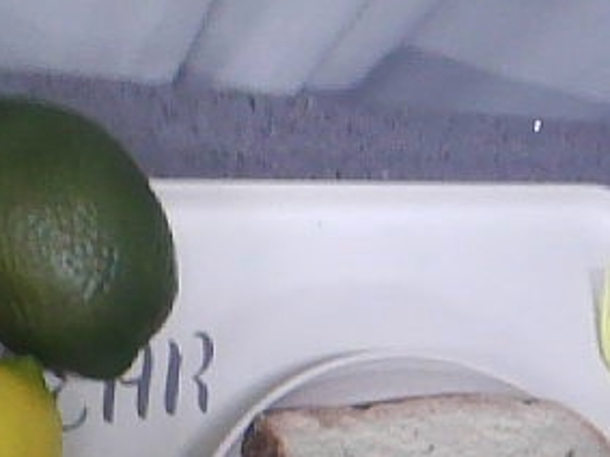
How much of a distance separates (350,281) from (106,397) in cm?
11.0

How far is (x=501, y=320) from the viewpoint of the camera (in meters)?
0.44

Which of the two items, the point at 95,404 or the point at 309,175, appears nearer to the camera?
the point at 95,404

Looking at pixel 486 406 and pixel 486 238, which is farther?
pixel 486 238

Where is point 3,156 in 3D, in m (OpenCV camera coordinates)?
(-0.084, -0.020, 0.310)

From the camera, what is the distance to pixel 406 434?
0.35 m

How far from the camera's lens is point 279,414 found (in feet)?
1.11

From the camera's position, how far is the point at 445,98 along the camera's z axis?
532 millimetres

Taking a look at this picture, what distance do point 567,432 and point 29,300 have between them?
7.62 inches

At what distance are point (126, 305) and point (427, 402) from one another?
0.363 ft

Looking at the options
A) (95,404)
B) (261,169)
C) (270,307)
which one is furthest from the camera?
(261,169)

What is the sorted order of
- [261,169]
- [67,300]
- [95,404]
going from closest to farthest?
[67,300]
[95,404]
[261,169]

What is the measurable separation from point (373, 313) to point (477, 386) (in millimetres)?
50

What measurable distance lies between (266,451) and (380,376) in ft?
0.18

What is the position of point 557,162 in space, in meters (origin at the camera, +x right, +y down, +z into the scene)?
(0.122, -0.032, 0.508)

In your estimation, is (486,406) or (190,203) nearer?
(486,406)

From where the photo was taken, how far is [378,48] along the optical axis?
0.46m

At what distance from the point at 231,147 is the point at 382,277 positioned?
0.259 ft

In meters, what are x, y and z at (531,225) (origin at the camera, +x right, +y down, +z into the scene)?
(0.102, -0.002, 0.472)

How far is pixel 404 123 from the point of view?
0.48 m

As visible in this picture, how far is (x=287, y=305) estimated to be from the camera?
40.0 cm

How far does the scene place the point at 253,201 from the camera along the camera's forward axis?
0.41m

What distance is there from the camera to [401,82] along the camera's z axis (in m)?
0.51
